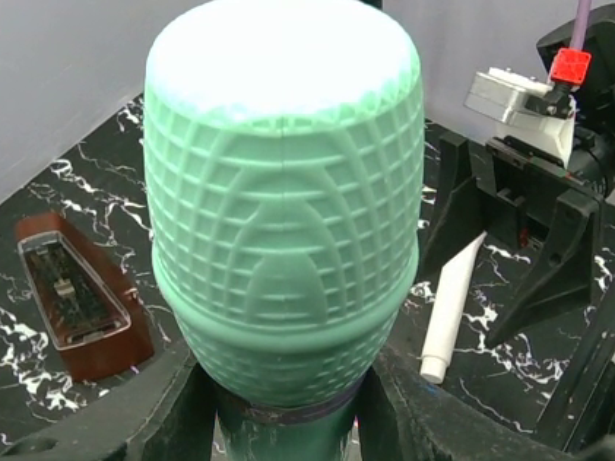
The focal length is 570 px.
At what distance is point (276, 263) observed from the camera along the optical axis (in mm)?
76

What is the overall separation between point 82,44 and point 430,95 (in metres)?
0.49

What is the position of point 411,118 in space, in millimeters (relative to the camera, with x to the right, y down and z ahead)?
(14, -15, 76)

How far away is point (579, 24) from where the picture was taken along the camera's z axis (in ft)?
1.18

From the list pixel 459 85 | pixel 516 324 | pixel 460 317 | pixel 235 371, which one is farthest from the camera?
pixel 459 85

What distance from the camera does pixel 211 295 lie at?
8.3cm

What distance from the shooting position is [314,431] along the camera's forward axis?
4.64 inches

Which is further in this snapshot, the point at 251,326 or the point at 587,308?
the point at 587,308

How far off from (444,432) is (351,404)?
1.80 inches

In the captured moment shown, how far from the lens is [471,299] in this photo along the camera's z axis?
0.67 m

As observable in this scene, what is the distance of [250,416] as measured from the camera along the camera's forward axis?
11.2 centimetres

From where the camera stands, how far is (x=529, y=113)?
358mm

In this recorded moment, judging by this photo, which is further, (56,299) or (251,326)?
(56,299)

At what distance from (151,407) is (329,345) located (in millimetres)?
29

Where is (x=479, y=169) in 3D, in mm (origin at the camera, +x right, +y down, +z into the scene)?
(131, -45, 441)

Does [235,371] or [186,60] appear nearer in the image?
[186,60]

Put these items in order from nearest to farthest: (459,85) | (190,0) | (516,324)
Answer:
(516,324), (459,85), (190,0)

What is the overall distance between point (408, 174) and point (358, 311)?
0.02m

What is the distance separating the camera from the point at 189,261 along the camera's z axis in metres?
0.08

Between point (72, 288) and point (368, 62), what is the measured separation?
0.51 metres

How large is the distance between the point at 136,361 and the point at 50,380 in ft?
0.32

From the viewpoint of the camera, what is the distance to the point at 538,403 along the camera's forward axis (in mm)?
597

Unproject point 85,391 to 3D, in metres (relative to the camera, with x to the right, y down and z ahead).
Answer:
(-0.242, 0.176, 0.606)
